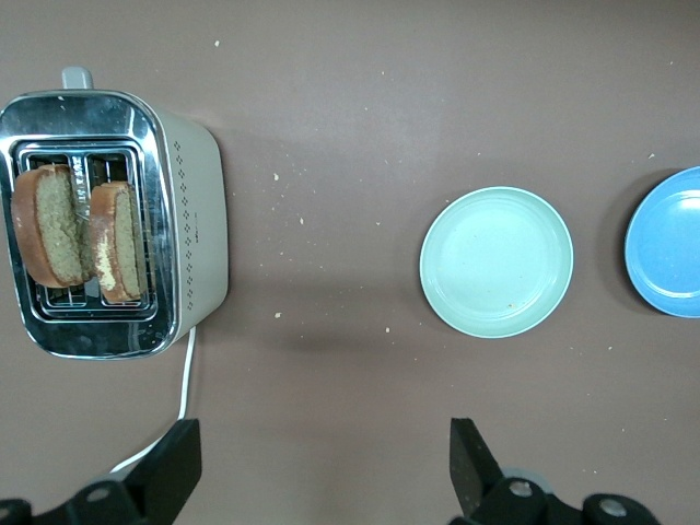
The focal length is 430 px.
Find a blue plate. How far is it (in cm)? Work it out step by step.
Location: (662, 243)
Edge pixels: (662, 183), (662, 311)
Apparent size = 311 − 183 = 128 px
Actual size ≈ 16.7 cm
Depth = focal length × actual size ÷ apparent size = 430 × 16.7 ÷ 128 = 56.1 cm
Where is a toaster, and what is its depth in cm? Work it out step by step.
Location: (113, 137)
Edge pixels: (102, 89), (128, 357)
Apparent size = √((128 − 102)² + (357 − 89)²) = 269 px
Actual size ≈ 24.3 cm
Depth = focal length × actual size ÷ apparent size = 430 × 24.3 ÷ 269 = 38.8 cm
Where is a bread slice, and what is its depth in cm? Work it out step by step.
Location: (117, 256)
Edge pixels: (109, 183), (122, 300)
Apparent size = √((122 − 109)² + (300 − 183)²) = 118 px
Actual size ≈ 9.9 cm
Depth = focal length × actual size ÷ apparent size = 430 × 9.9 ÷ 118 = 36.1 cm
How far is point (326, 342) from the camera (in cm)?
58.7
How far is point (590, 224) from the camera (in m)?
0.557
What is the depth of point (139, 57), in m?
0.524
